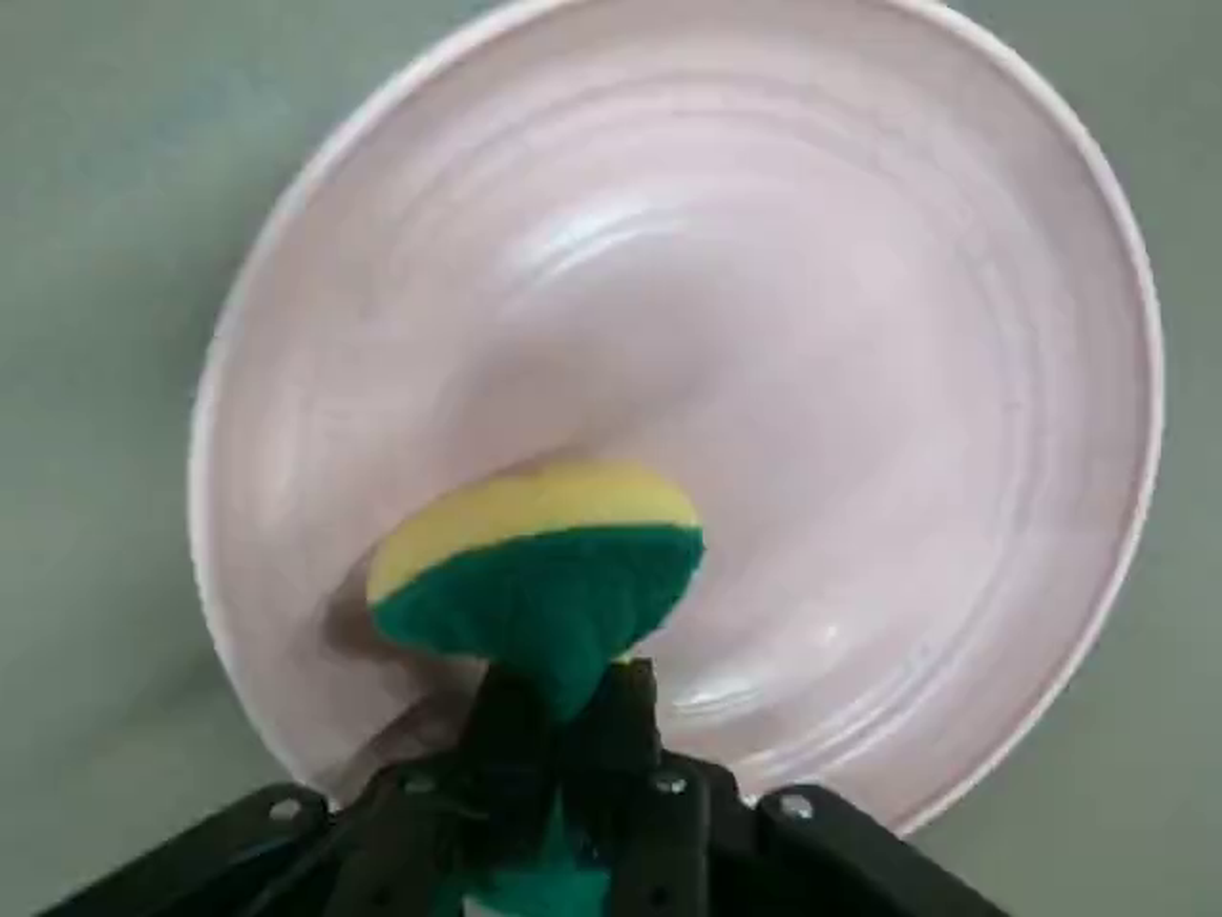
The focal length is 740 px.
closest to cam between the sponge @ (545,574) and the pink plate @ (821,383)?
(A) the sponge
(B) the pink plate
=> A
How broad is the sponge @ (545,574)?
(A) 5 cm
(B) 8 cm
=> A
